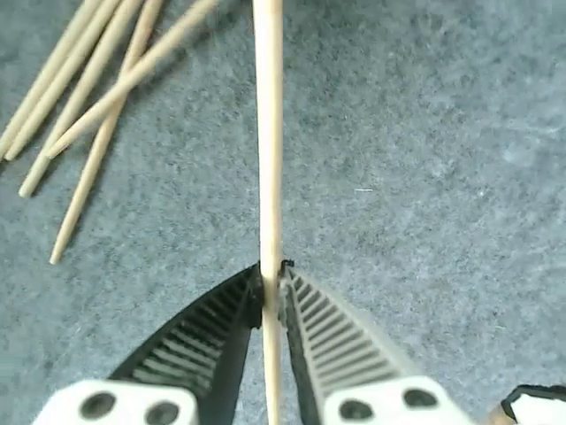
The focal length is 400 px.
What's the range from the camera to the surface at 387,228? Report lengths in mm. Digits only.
191

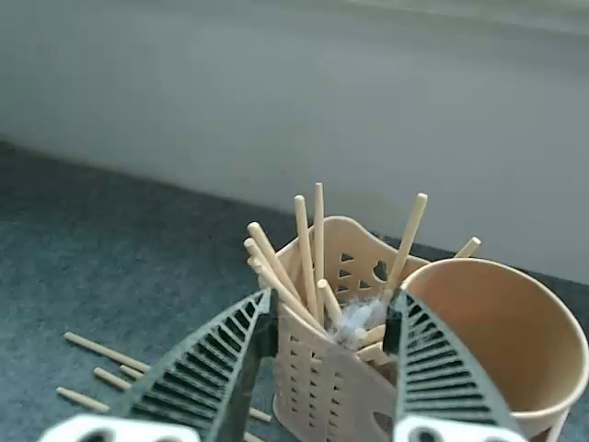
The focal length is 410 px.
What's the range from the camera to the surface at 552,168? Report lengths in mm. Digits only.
369

